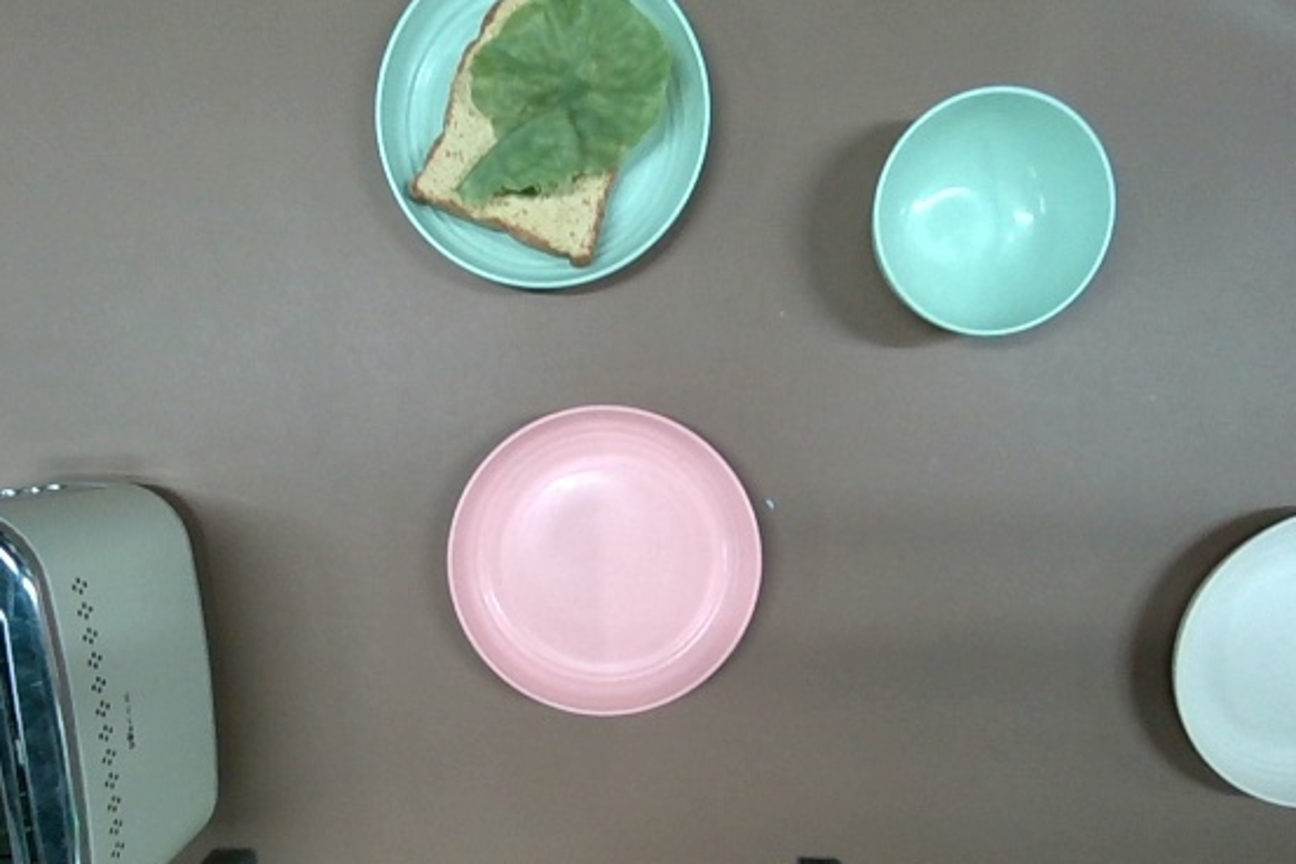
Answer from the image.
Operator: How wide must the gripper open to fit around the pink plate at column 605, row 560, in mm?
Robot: Roughly 203 mm.
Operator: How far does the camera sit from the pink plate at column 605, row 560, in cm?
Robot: Roughly 60.0 cm.
